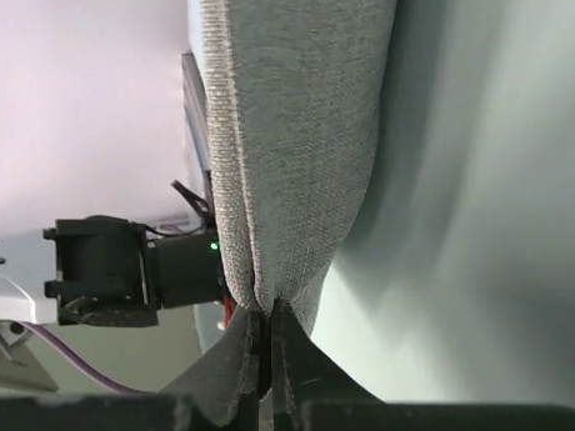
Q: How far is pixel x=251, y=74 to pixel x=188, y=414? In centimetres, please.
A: 8.9 centimetres.
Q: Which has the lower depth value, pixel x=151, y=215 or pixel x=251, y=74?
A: Pixel x=251, y=74.
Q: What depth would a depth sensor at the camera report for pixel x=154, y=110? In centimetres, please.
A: 66.0 centimetres.
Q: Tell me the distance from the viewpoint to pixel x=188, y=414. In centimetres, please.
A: 3.6 centimetres.
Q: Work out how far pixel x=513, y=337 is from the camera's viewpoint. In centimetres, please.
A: 11.2 centimetres.
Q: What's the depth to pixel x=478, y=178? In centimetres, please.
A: 11.8 centimetres.
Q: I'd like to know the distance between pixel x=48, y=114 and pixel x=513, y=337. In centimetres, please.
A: 63.7 centimetres.
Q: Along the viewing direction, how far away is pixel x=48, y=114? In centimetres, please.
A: 62.0 centimetres.
